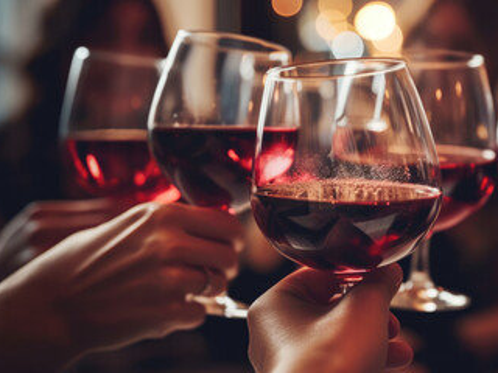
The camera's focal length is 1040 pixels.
Give the true size of the wine glass rim near (315, 76) along its longest axis.
about 74 mm
quick check: the wine glass rim near (315, 76) or the wine glass near (210, 123) closer to cam?
the wine glass rim
What's the end-to-end length of the wine glass near (210, 123)?
about 180 mm
For the log: distance between the wine glass rim near (315, 76) and the wine glass near (210, 123)?
about 139 mm
